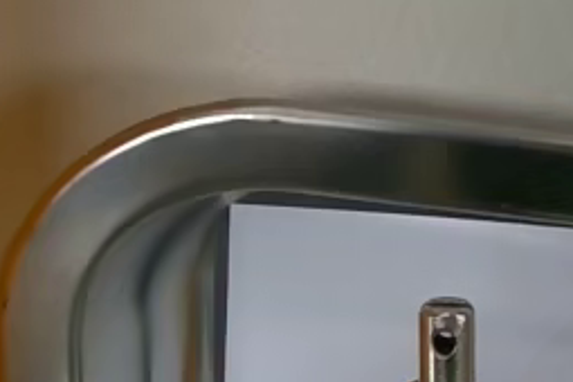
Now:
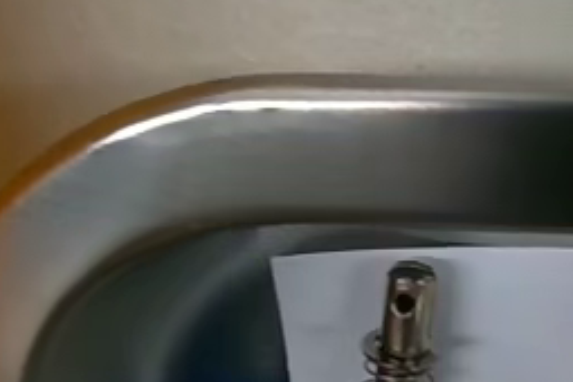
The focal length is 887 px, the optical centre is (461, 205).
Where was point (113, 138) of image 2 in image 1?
[156, 133]
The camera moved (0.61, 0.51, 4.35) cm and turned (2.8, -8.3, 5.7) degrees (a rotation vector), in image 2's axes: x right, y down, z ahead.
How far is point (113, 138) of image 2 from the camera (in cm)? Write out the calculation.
In image 1: (156, 133)
Lens distortion: small
With the camera's turn undone = (156, 133) rotated by (-2.8, 8.3, -5.7) degrees = (291, 202)
Disparity in x = 291 - 113 = 178 px
Pixels from centre = 291 - 461 = -170 px
Depth = (focal length * move right - pixels from centre * move ahead) / disparity = (887 * 0.61 - (-170) * 4.35) / 178 = (541.07 - (-739.5)) / 178 = 1280.57 / 178 = 7.2 cm
